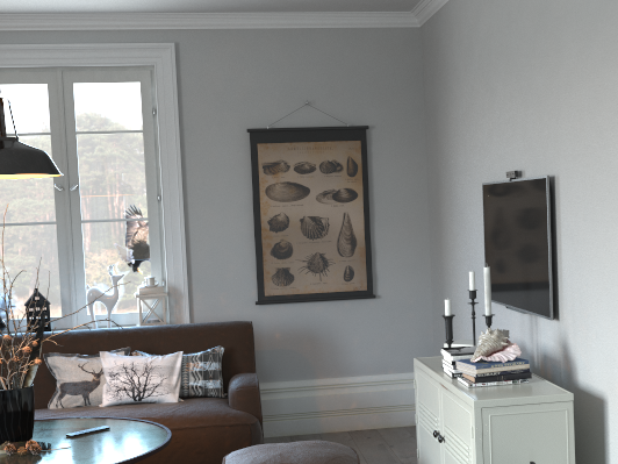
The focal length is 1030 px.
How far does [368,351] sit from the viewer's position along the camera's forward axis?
6.85m

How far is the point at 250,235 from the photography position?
677 centimetres

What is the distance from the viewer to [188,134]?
6.73 metres

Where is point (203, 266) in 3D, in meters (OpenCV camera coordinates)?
(-0.67, 0.23, 6.75)

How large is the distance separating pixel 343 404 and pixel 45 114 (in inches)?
104

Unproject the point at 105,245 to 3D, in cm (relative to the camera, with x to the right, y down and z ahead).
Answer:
(-129, 9, 674)

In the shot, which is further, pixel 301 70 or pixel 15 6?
pixel 301 70

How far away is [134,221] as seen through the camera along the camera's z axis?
6749mm

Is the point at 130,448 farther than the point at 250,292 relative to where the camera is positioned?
No

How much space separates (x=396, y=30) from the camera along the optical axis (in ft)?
22.4

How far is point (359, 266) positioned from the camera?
22.3ft

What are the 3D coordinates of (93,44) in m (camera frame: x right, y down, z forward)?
(-1.33, -1.16, 6.63)

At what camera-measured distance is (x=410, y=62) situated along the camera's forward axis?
684 cm

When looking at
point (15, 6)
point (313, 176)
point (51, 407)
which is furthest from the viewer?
point (313, 176)

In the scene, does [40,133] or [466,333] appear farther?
[40,133]

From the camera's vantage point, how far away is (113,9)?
6495 millimetres

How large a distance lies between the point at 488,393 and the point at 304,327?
3092mm

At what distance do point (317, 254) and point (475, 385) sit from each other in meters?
2.92

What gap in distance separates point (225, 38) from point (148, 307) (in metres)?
1.78

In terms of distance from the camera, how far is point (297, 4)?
6.44 m

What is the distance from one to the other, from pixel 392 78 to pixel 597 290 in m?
3.33

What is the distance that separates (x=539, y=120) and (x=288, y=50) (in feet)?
8.87

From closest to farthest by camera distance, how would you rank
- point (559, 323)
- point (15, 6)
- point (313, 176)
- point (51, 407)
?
point (559, 323) → point (51, 407) → point (15, 6) → point (313, 176)
